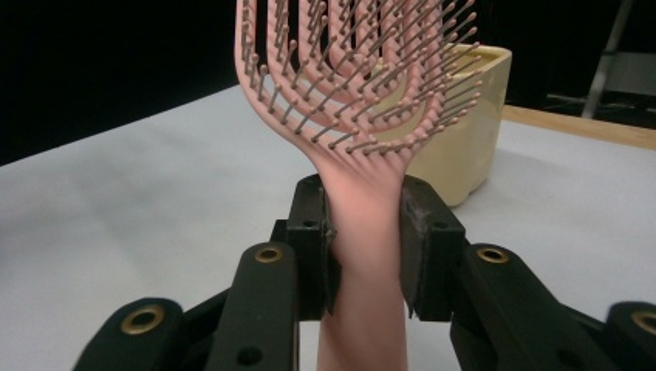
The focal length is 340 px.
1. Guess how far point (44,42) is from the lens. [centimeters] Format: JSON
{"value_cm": 62.2}
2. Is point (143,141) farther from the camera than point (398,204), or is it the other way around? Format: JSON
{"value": "point (143,141)"}
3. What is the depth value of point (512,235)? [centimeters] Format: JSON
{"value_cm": 23.7}
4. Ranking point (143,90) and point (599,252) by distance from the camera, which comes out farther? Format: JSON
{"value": "point (143,90)"}
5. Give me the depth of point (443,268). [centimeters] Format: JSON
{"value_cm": 7.1}
